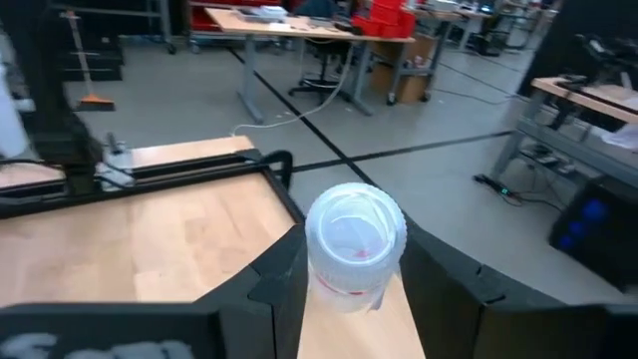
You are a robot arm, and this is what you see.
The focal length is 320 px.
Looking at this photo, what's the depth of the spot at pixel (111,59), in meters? 3.124 meters.
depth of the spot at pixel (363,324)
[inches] 19.9 inches.
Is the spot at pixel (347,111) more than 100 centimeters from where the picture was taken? Yes.
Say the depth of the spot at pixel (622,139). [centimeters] 219.9 centimeters.
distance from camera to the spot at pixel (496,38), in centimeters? 576.8 centimeters.
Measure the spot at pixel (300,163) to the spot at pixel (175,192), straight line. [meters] 1.726 meters.
